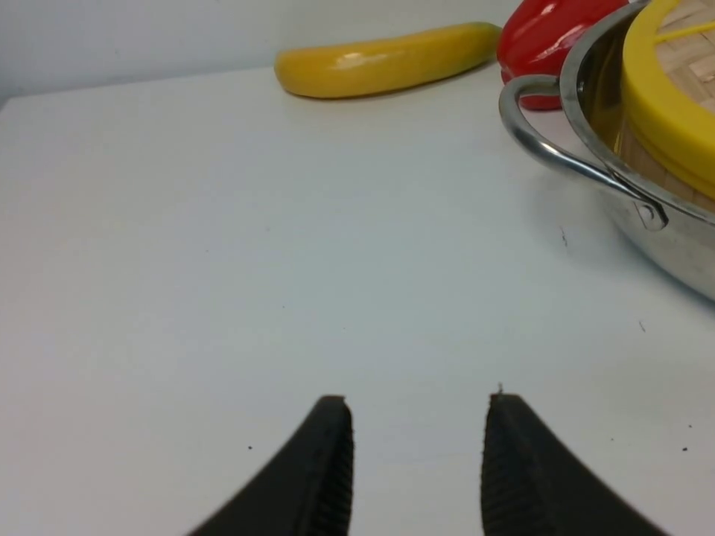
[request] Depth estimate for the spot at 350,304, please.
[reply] Around 334 mm
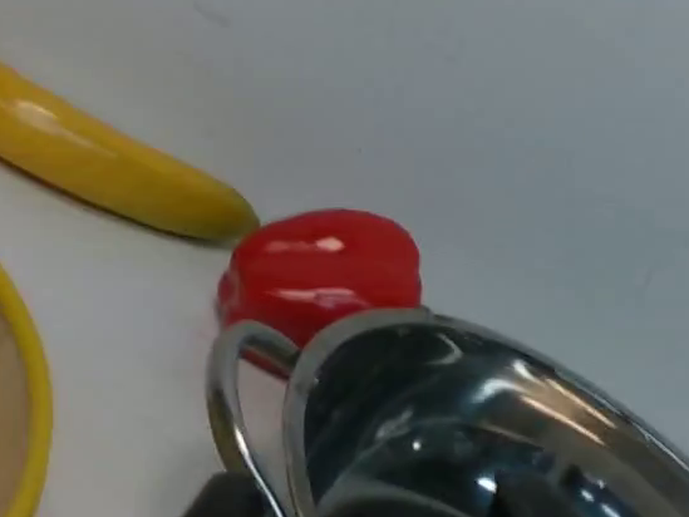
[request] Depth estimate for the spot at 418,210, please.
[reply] Around 614 mm
